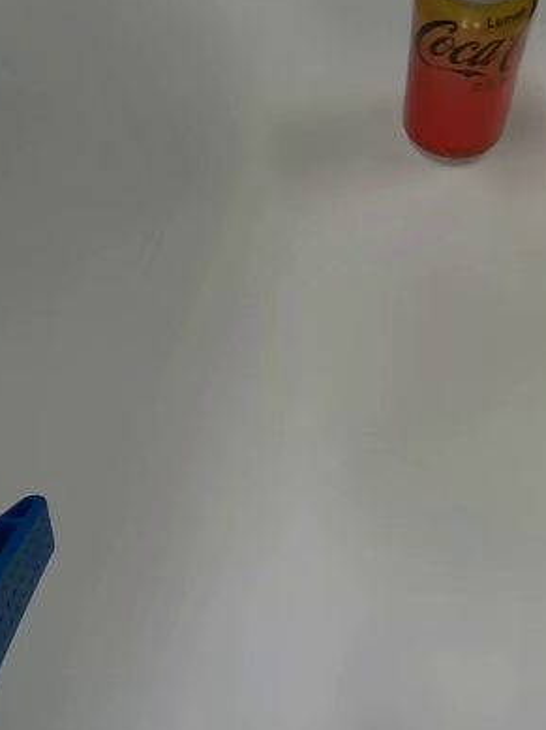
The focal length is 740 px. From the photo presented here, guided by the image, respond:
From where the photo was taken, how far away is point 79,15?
512 mm

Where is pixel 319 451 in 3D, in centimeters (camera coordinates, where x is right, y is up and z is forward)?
(2.4, -4.3, 38.0)

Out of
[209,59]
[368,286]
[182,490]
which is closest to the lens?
[182,490]

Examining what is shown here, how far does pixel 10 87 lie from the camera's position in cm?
48.4

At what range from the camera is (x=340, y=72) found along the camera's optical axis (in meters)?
0.488

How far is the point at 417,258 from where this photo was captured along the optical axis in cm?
42.3

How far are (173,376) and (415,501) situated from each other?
14.2cm

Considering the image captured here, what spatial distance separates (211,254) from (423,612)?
0.224 metres

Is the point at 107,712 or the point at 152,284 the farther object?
the point at 152,284

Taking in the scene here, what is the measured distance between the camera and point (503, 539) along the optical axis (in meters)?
0.355

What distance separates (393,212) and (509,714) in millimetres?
269

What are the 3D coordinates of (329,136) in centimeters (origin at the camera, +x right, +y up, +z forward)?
(3.6, 14.8, 46.5)

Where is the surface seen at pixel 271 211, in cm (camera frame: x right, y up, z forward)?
(-0.1, 9.3, 44.2)

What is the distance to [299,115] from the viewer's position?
47.3 cm

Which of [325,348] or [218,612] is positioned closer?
[218,612]

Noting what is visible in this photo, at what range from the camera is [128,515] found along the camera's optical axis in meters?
0.372

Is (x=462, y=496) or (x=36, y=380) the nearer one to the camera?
(x=462, y=496)

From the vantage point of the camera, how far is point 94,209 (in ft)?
1.457

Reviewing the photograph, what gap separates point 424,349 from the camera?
1.307 feet

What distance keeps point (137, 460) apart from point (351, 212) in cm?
19.0

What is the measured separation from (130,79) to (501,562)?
14.83 inches

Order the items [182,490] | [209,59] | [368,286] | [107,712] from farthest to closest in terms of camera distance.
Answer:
[209,59] > [368,286] > [182,490] > [107,712]

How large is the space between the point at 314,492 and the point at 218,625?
0.075 meters
